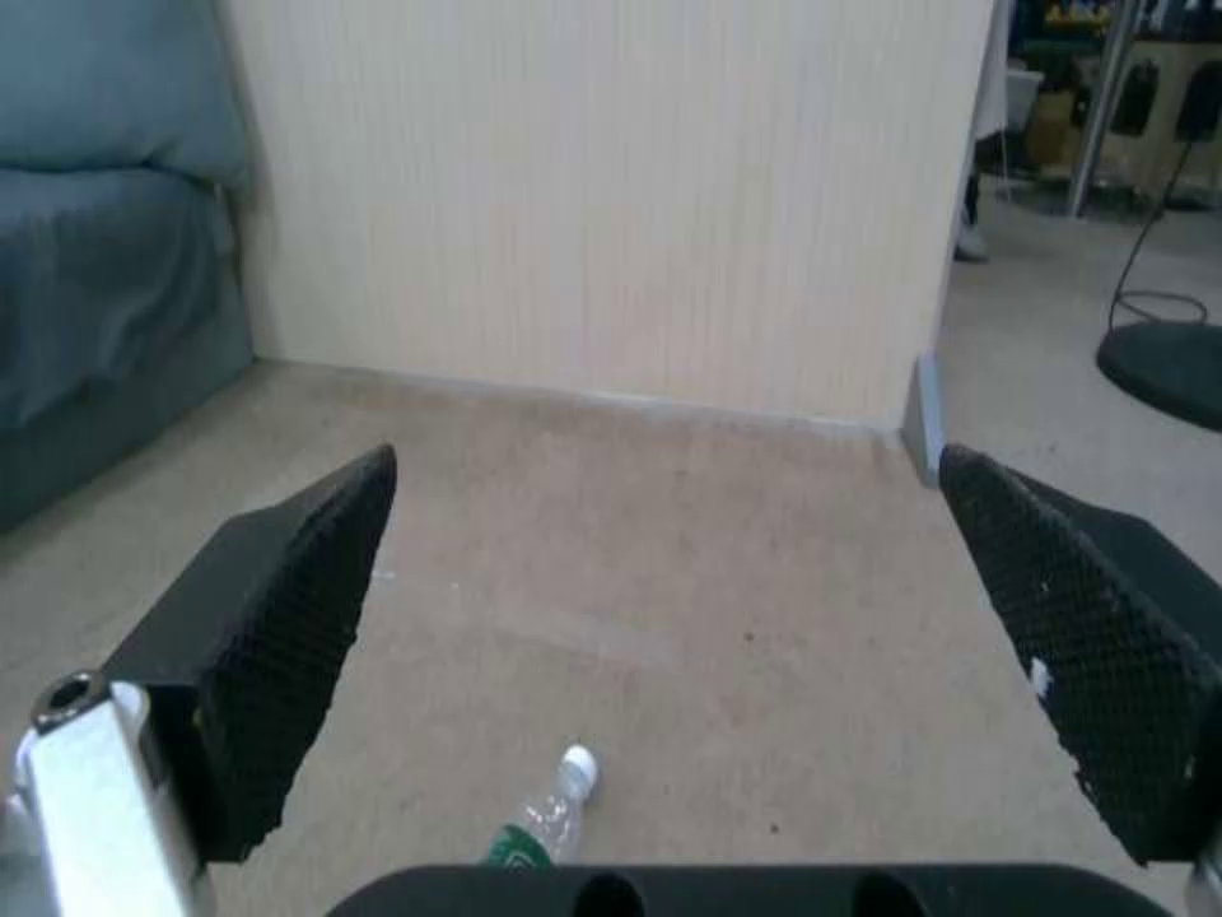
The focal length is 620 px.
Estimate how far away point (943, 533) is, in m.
0.84
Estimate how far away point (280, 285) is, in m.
1.17
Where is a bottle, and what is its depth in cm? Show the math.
Pixel: (545, 832)
Edge pixels: (527, 798), (578, 841)
Span in the image = sqrt((578 - 527)^2 + (841 - 798)^2) = 67 px
Physical span: about 5.9 cm
Distance from the camera = focal length * physical span / span in the image = 620 * 5.9 / 67 = 54.6 cm
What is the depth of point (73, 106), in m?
0.92
